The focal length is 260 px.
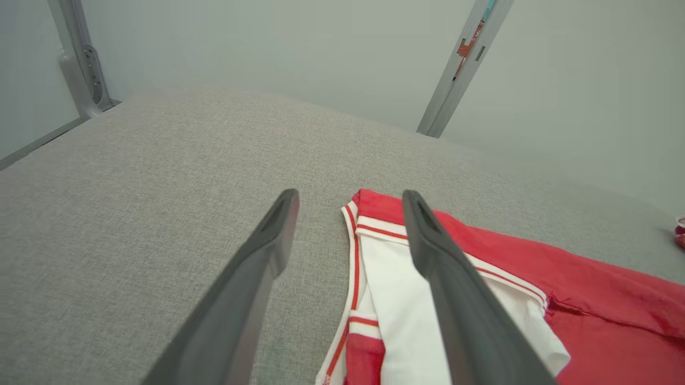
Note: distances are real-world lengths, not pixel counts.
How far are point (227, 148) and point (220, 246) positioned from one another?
130mm

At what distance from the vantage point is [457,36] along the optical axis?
612 millimetres

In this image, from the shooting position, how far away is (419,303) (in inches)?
7.51

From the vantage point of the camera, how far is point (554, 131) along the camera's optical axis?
720 mm

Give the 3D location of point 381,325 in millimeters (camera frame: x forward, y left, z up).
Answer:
(170, -26, -95)

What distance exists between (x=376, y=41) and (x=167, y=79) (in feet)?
2.034

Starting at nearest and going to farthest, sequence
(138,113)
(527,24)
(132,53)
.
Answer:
(138,113)
(527,24)
(132,53)

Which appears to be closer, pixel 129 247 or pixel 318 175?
pixel 129 247

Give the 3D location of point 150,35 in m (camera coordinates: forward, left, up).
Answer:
(0.689, 0.527, 0.408)

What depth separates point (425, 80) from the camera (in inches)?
26.88

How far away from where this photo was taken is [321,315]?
0.180 m

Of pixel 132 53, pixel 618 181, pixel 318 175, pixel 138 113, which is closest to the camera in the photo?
pixel 318 175

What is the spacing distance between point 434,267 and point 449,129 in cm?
76.3

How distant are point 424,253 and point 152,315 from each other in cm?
17.5

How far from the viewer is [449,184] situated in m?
0.330

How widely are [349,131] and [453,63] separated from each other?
1.439 ft

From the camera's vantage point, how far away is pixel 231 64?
71.6 centimetres

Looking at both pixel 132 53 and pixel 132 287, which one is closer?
pixel 132 287

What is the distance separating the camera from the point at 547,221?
1.054 feet

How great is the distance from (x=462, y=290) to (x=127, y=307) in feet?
0.647

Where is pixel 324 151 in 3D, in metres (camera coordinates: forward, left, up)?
(0.323, 0.023, 0.039)

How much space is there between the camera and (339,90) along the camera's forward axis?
724 millimetres

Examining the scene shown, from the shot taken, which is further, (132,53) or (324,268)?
(132,53)
